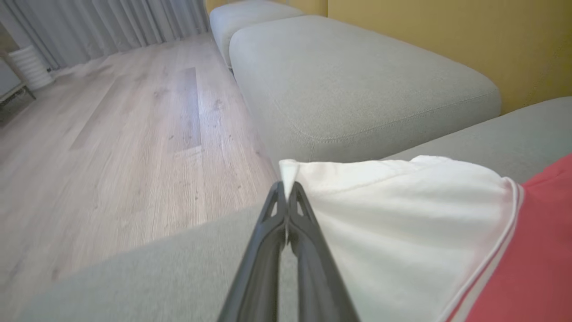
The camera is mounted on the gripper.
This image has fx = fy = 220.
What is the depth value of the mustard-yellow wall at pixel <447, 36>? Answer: about 64.2 centimeters
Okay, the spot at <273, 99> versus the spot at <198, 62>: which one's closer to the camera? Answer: the spot at <273, 99>
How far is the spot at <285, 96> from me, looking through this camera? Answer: about 55.0 centimeters
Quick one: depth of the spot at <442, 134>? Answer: about 47.7 centimeters
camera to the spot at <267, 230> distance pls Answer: about 7.6 centimeters
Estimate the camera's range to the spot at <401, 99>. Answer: about 46.8 centimeters
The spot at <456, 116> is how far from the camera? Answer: about 47.6 centimeters
